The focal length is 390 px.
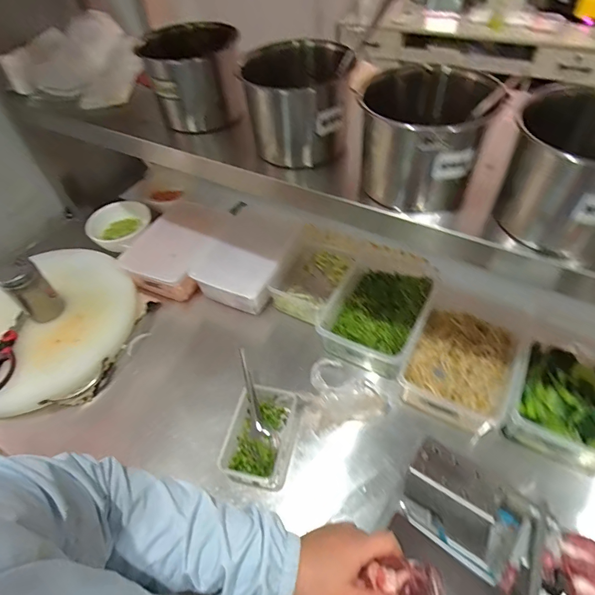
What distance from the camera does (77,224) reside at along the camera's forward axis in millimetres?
991

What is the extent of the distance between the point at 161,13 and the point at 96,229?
57.5 cm

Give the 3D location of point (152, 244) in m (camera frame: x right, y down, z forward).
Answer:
(-0.304, -0.112, 0.823)

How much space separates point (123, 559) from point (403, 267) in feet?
2.33

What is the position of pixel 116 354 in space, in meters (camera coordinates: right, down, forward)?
(-0.333, 0.105, 0.719)

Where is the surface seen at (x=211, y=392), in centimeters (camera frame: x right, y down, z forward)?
(-14.7, 16.2, 66.8)

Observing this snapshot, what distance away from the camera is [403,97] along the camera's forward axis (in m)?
0.45

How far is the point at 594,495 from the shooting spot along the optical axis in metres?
0.59

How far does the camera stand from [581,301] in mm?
653

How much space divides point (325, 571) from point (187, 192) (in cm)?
88.8

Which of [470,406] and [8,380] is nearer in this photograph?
[470,406]

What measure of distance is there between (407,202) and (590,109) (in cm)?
19.9

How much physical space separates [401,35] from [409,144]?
5.545ft

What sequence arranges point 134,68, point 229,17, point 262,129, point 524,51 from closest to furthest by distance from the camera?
point 262,129
point 134,68
point 229,17
point 524,51

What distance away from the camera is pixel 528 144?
39.0 centimetres

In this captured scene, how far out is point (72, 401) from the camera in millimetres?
664

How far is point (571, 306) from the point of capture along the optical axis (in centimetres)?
66.2

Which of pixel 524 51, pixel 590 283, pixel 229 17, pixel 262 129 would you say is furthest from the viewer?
pixel 524 51

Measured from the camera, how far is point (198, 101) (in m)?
0.60

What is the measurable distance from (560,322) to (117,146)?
93.7 cm

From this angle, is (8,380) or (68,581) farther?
(8,380)

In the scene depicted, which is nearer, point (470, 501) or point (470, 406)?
point (470, 501)

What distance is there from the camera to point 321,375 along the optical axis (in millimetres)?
689
